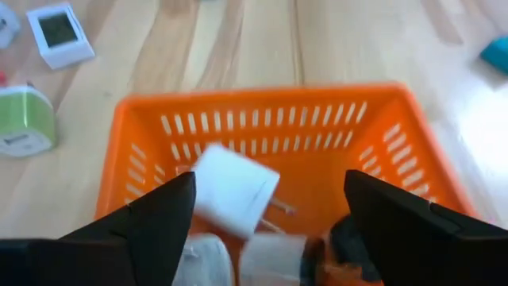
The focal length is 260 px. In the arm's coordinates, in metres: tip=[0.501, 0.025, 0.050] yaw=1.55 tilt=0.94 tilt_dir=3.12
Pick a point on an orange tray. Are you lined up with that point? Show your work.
Orange tray: pixel (270, 130)
Going straight down, the gripper lands at: (270, 221)
Offset right in the image ≈ 0.000 m
Offset up in the image ≈ 0.046 m
Image right, in the arm's axes = (cos(yaw), sin(yaw)) = (cos(1.55), sin(1.55)) = (0.021, 1.000)
Image up, in the arm's axes = (-sin(yaw), cos(yaw)) = (-1.000, 0.021)
Move = offset right · image right + offset up · image up = 0.000 · (0.021, 1.000) + 0.046 · (-1.000, 0.021) = (-0.046, 0.001) m
New position = tip + move = (0.501, 0.025) + (-0.046, 0.001) = (0.455, 0.026) m
Length of the move = √((-0.046)² + 0.001²) = 0.046 m
Lined up (within 0.02 m)? 0.046 ≥ 0.02, so no
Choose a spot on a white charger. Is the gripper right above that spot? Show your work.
White charger: pixel (232, 191)
Going straight down, the gripper lands at: (270, 221)
Offset right in the image ≈ -0.020 m
Offset up in the image ≈ 0.009 m
Image right, in the arm's axes = (cos(yaw), sin(yaw)) = (cos(1.55), sin(1.55)) = (0.021, 1.000)
Image up, in the arm's axes = (-sin(yaw), cos(yaw)) = (-1.000, 0.021)
Move = offset right · image right + offset up · image up = -0.020 · (0.021, 1.000) + 0.009 · (-1.000, 0.021) = (-0.009, -0.020) m
New position = tip + move = (0.501, 0.025) + (-0.009, -0.020) = (0.492, 0.005) m
Length of the move = √((-0.009)² + (-0.020)²) = 0.022 m
Lined up (within 0.02 m)? 0.022 ≥ 0.02, so no
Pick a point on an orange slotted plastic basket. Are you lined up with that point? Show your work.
Orange slotted plastic basket: pixel (277, 151)
Going straight down, the gripper lands at: (270, 221)
Offset right in the image ≈ 0.006 m
Offset up in the image ≈ 0.044 m
Image right, in the arm's axes = (cos(yaw), sin(yaw)) = (cos(1.55), sin(1.55)) = (0.021, 1.000)
Image up, in the arm's axes = (-sin(yaw), cos(yaw)) = (-1.000, 0.021)
Move = offset right · image right + offset up · image up = 0.006 · (0.021, 1.000) + 0.044 · (-1.000, 0.021) = (-0.044, 0.007) m
New position = tip + move = (0.501, 0.025) + (-0.044, 0.007) = (0.457, 0.032) m
Length of the move = √((-0.044)² + 0.007²) = 0.045 m
Lined up (within 0.02 m)? 0.045 ≥ 0.02, so no
